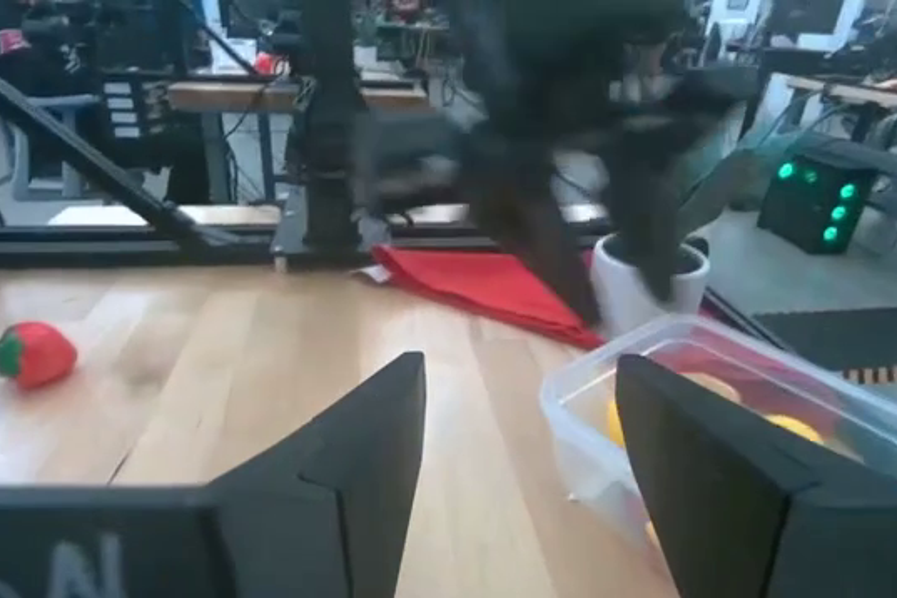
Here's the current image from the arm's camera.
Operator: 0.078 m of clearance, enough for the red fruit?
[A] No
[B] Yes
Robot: [B] Yes
